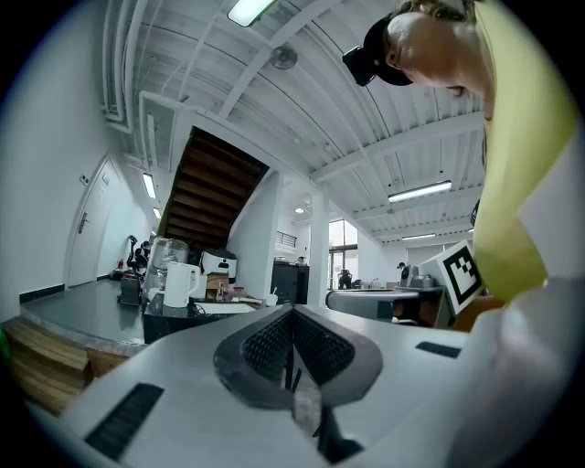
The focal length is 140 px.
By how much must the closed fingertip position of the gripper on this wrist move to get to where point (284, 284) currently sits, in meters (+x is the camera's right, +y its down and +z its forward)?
(-0.135, 0.737, 1.971)

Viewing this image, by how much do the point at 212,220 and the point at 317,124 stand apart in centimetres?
256.4

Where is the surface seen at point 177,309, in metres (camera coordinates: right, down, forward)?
(-0.660, 0.432, 0.597)

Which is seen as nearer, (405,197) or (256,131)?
(256,131)

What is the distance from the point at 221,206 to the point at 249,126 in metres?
1.574

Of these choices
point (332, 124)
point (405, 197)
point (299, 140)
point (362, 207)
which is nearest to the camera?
point (332, 124)

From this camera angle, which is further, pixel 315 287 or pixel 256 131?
pixel 315 287

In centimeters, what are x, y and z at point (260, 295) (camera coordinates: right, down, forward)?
(-41.0, 79.2, 166.6)

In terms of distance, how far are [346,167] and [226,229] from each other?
8.837 ft

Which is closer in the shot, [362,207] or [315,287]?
[315,287]

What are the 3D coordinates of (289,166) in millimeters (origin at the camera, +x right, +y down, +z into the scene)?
(-55, -1052, 2016)

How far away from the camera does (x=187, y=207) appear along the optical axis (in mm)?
2275

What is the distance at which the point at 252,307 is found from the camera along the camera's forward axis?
1.010 m

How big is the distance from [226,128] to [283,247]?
361.2 cm

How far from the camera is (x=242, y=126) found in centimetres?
143.7

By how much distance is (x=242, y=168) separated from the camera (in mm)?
2146

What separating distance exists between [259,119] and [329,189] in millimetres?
1864

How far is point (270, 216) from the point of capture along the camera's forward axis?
200.1 centimetres

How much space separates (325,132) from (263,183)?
1.372 meters

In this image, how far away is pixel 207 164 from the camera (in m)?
1.806

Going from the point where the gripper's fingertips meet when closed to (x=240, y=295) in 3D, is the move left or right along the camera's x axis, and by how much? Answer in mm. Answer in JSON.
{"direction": "left", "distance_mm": 762}

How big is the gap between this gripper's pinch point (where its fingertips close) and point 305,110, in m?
2.020

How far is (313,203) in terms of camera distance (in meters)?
2.669

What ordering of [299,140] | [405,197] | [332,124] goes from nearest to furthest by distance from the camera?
[332,124] < [299,140] < [405,197]

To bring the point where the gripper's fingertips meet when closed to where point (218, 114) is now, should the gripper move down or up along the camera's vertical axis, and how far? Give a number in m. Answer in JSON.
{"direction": "up", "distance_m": 1.483}

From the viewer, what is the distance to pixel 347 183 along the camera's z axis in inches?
103.30

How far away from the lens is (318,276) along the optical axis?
84.88 inches
